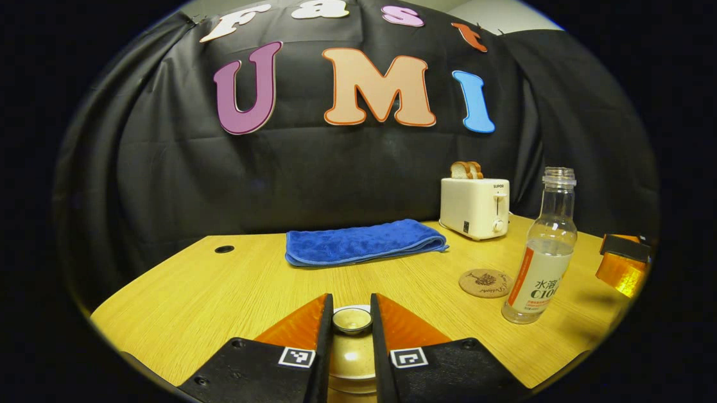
(1) I'm wondering how far point (488, 302) is from point (224, 260). Report lengths in inches.
Solution: They're about 19.8 in apart.
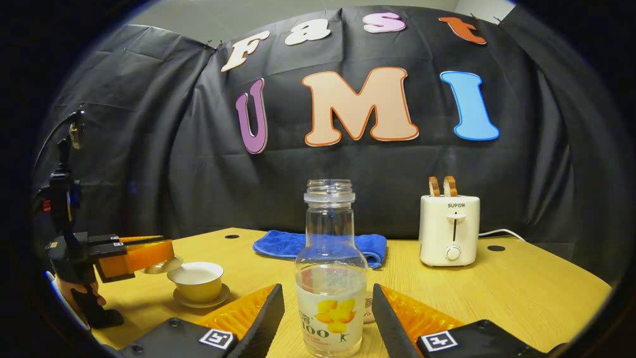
(2) I'm wondering how far point (253, 97) is from point (298, 248). Report lengths in inches.
Solution: They're about 28.6 in apart.
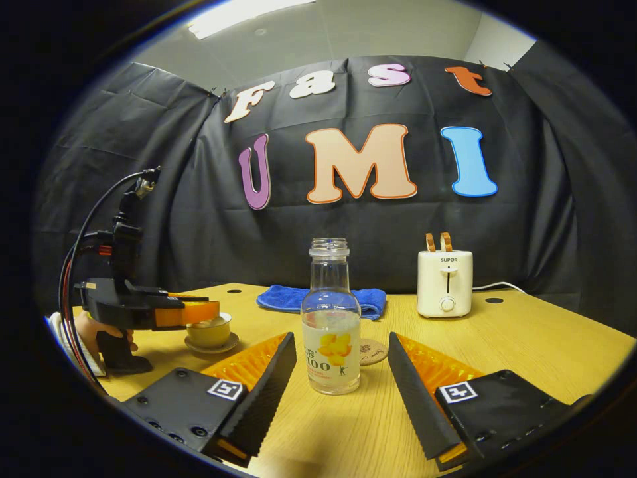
(3) I'm wondering how far point (478, 225) is from point (449, 285). Report lengths in inches.
Solution: They're about 12.4 in apart.
